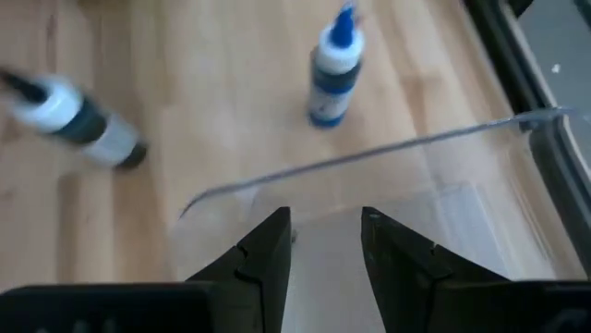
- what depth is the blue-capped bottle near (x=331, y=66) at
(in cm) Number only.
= 18.6
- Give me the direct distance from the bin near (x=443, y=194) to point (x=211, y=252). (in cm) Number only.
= 19.6
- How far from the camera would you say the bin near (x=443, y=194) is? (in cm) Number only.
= 25.1
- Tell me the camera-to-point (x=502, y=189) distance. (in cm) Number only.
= 25.3
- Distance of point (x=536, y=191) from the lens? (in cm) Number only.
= 25.3
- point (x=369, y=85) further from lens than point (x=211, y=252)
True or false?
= true
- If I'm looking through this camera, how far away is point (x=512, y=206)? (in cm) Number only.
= 24.9
